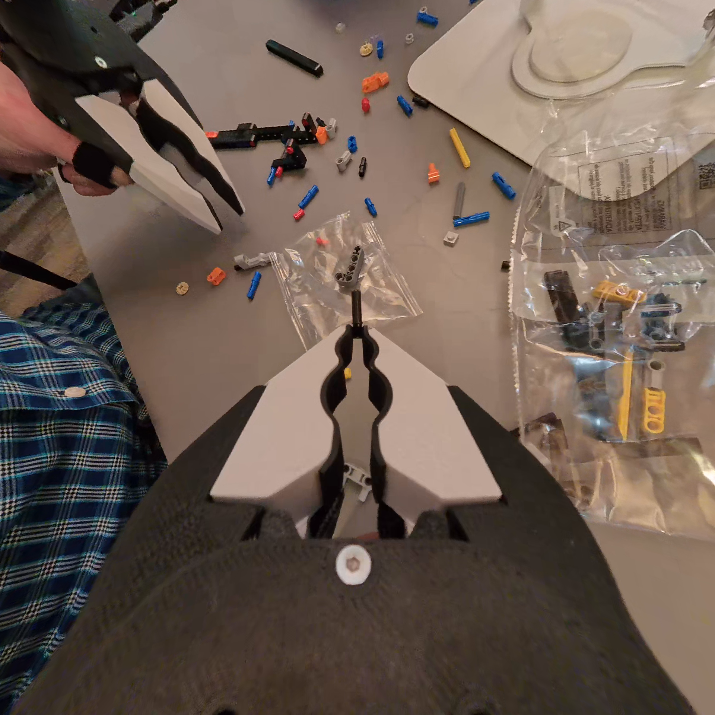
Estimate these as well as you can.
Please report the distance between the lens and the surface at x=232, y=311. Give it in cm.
26.2 centimetres
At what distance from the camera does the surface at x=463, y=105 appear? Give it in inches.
9.6 inches
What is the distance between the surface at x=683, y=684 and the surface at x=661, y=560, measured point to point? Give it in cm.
4.7 centimetres
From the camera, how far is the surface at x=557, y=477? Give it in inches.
6.3 inches
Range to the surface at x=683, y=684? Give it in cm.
13.0 centimetres
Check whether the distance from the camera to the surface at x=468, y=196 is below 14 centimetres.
No
